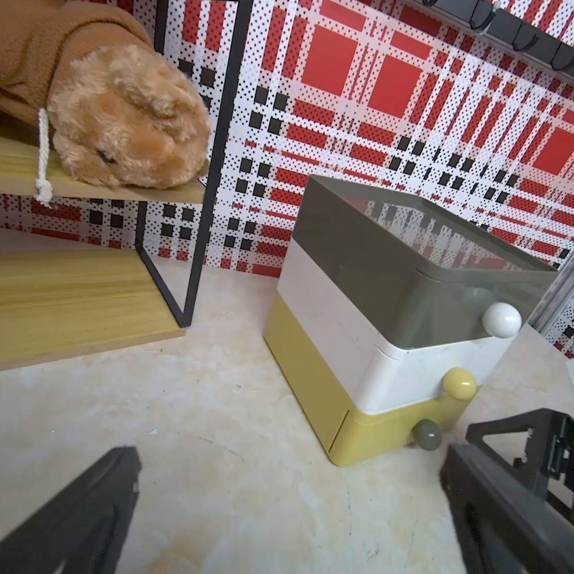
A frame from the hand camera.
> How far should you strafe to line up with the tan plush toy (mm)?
189 millimeters left to line up with the tan plush toy.
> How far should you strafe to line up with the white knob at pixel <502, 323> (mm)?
176 millimeters right to line up with the white knob at pixel <502, 323>.
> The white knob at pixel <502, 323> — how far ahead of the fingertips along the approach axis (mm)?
Approx. 166 millimeters.
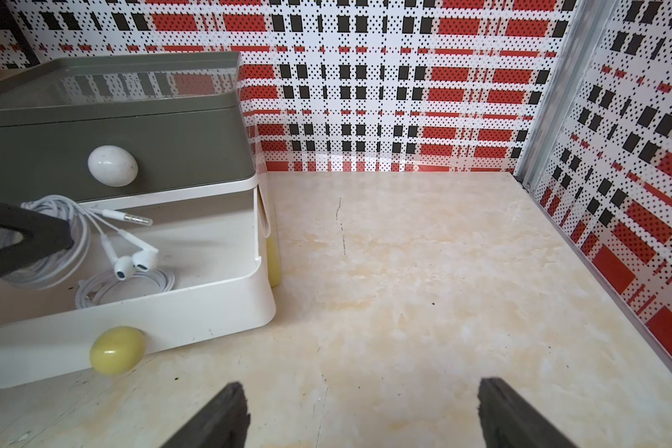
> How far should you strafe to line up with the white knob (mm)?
189 millimeters left to line up with the white knob.
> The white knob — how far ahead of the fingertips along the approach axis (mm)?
Approx. 147 millimeters.
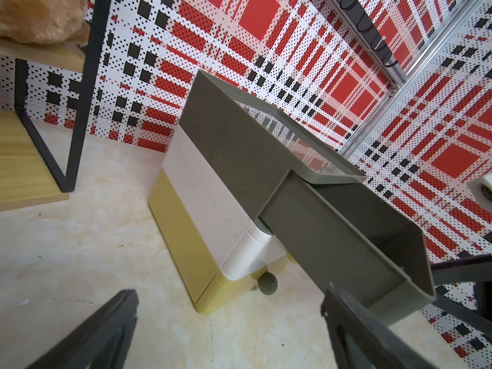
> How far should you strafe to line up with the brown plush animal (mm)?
136 millimeters left to line up with the brown plush animal.
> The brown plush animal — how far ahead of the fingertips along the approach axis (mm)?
Approx. 109 millimeters.
